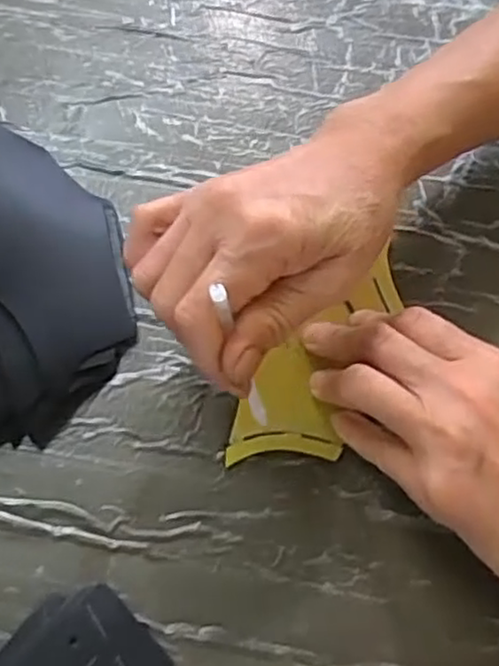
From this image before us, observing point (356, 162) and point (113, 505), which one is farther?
point (113, 505)

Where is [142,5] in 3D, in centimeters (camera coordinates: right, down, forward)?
(-6.7, -20.5, 41.5)

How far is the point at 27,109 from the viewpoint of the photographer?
38.8 cm

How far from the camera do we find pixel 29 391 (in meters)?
0.320

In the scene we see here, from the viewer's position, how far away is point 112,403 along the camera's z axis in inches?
13.32

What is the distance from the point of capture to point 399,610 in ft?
1.027

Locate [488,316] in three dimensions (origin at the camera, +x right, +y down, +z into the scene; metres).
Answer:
(0.119, -0.010, 0.359)

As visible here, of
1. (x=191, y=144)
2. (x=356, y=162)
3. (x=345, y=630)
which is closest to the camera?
(x=356, y=162)

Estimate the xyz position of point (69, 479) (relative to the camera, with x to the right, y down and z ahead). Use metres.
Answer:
(-0.081, 0.065, 0.324)

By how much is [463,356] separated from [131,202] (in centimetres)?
18.8

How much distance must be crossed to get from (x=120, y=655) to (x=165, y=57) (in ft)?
1.024

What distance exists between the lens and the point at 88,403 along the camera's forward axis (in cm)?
33.6

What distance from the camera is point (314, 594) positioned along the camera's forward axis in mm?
315

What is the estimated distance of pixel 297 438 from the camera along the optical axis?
0.335 meters

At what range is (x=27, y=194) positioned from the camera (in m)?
0.346

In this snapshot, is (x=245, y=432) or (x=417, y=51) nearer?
(x=245, y=432)

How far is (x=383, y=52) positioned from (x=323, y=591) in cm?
29.8

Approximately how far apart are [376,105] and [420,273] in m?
0.100

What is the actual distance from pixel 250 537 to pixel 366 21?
307mm

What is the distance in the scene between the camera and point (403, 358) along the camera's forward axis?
295mm

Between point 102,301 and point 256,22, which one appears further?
point 256,22

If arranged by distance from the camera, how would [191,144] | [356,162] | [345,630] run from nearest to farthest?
[356,162]
[345,630]
[191,144]

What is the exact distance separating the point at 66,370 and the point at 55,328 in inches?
0.78
